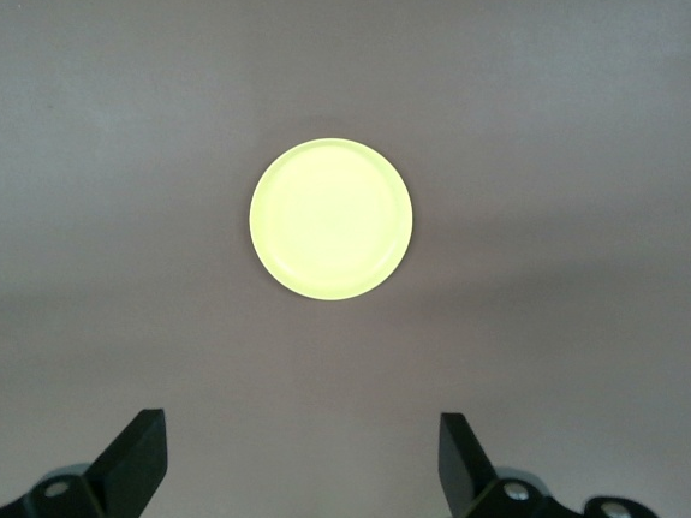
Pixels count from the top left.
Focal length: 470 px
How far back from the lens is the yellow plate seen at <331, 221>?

Approx. 0.537 metres.

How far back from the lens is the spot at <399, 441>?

Approx. 0.607 metres.

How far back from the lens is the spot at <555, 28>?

Approx. 0.511 metres.

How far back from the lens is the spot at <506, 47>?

Approx. 0.512 metres.

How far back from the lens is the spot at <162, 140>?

Approx. 0.513 metres.

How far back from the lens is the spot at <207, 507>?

Approx. 0.613 metres.

